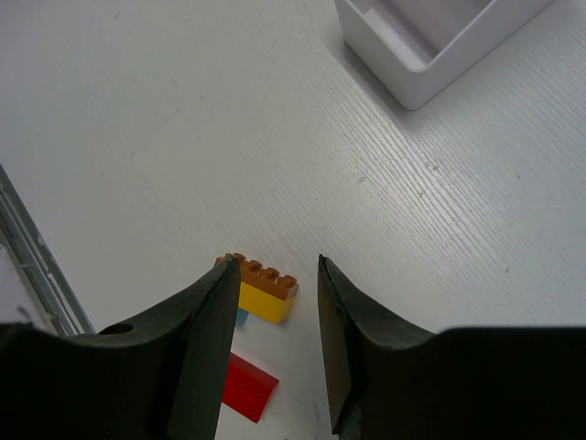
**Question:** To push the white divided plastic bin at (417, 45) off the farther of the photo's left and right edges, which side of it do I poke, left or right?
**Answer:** right

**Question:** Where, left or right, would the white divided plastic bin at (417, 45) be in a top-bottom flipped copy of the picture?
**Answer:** right

